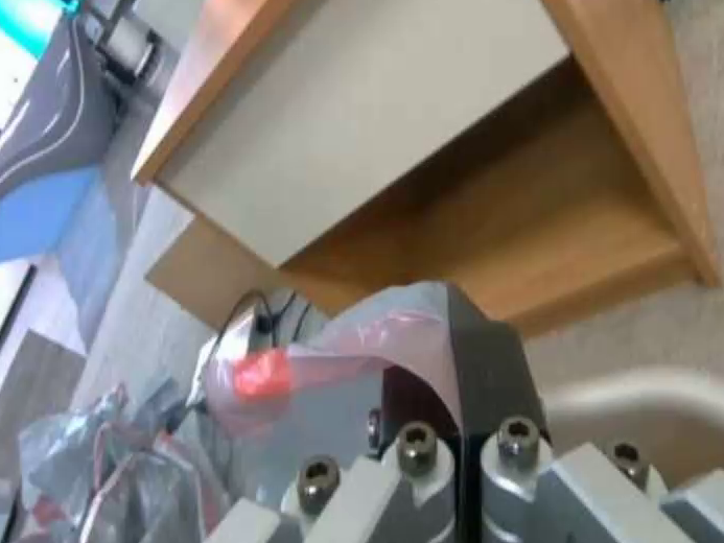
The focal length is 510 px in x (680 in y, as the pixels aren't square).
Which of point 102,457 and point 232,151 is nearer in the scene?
point 232,151

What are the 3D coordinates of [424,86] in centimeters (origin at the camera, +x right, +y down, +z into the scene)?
(5.1, -11.2, 40.6)

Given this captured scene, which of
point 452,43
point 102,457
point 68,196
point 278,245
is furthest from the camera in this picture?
point 68,196

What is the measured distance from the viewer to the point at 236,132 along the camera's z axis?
46.5 cm

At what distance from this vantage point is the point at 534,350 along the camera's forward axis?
0.63 metres

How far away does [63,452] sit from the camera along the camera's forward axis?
43.28 inches

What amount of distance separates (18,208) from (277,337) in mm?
4598

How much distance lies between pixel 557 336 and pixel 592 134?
0.19 meters

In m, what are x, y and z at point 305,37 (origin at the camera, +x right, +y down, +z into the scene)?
(-0.042, -0.133, 0.388)

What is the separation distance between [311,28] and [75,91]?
5.12 meters

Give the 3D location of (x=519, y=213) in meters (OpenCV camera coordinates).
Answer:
(0.202, -0.056, 0.637)

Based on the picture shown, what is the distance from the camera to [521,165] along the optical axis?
0.66 metres

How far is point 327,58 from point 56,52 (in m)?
5.28

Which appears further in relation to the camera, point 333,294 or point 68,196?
point 68,196

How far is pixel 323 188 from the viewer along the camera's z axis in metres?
0.51

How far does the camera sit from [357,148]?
1.522 feet

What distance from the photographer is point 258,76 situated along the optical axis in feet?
1.38

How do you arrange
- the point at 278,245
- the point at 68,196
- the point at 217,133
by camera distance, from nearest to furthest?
the point at 217,133, the point at 278,245, the point at 68,196

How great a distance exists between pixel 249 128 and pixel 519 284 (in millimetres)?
338

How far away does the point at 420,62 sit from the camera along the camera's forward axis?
39.0cm

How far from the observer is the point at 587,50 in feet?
1.15

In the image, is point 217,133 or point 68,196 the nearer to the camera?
point 217,133

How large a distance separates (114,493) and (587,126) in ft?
3.19
